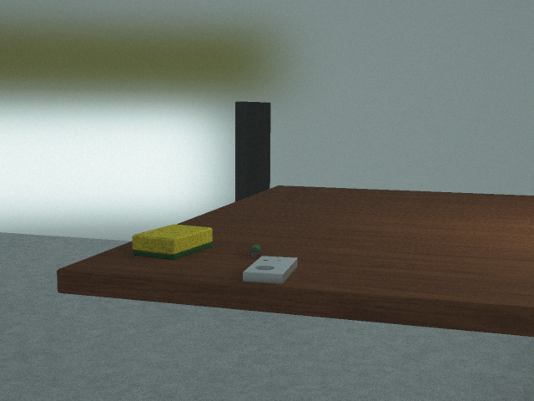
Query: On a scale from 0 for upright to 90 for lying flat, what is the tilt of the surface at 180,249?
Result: 3 deg
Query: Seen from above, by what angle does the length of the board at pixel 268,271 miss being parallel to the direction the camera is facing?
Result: 13 deg
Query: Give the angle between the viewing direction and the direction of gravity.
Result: 83 deg
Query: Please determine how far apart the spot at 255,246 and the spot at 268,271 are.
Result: 14.7 centimeters
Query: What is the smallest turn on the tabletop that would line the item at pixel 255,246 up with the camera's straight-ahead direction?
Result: 2 deg
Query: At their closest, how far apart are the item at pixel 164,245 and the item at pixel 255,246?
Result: 6.5 centimeters
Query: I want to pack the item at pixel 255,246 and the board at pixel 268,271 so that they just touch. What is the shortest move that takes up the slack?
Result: 3.5 centimeters
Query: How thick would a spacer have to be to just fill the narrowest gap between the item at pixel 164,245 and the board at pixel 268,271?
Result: 11.1 centimeters
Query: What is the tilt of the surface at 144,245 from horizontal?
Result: 90 deg
